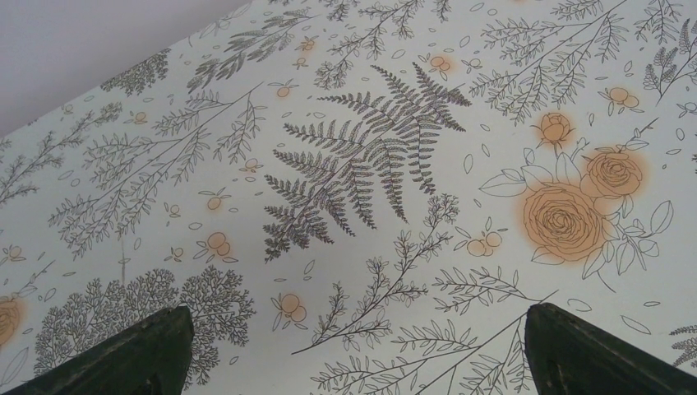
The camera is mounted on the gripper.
The distance between the lens and the flowered tablecloth at (378, 164) is 22 centimeters.
The picture puts the point at (204, 51) at a depth of 27 centimeters.
Between the point at (630, 293) and the point at (602, 358), the one more in the foreground is the point at (602, 358).
Comparing how far the point at (224, 96) and the point at (305, 339) are from the camera, the nearer is the point at (305, 339).
From the flowered tablecloth at (378, 164) to the point at (630, 293) it is 14 centimeters.
The real-world distance between the point at (305, 339) and the point at (224, 96) is approximately 17 centimeters.
Seen from the camera, the point at (603, 87) lies at a depth of 21 centimeters.
